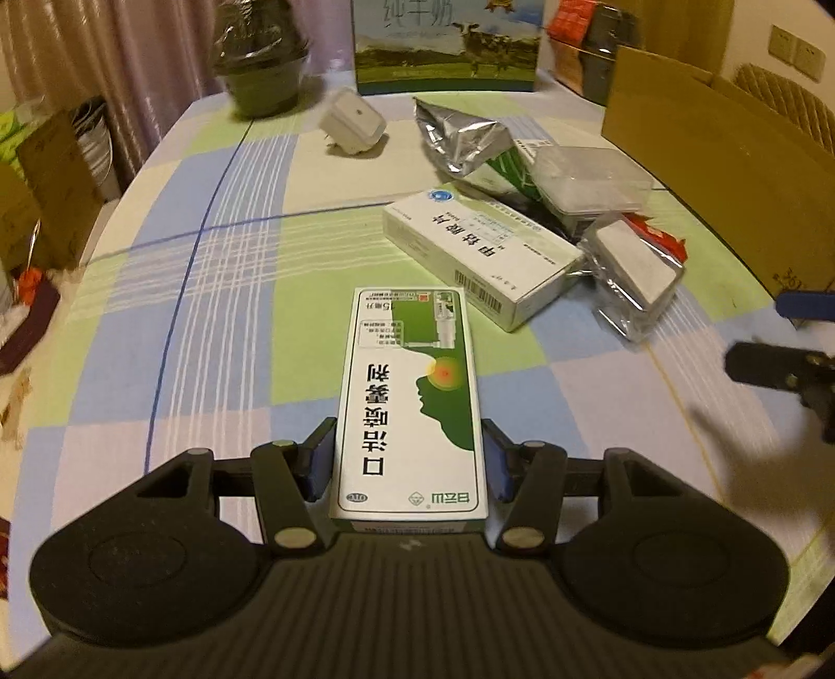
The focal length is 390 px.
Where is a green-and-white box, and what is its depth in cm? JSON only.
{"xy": [410, 458], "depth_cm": 13.2}
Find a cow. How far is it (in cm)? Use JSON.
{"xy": [482, 48], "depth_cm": 43.6}
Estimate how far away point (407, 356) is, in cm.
16.2
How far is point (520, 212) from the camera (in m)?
0.275
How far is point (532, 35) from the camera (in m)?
0.423
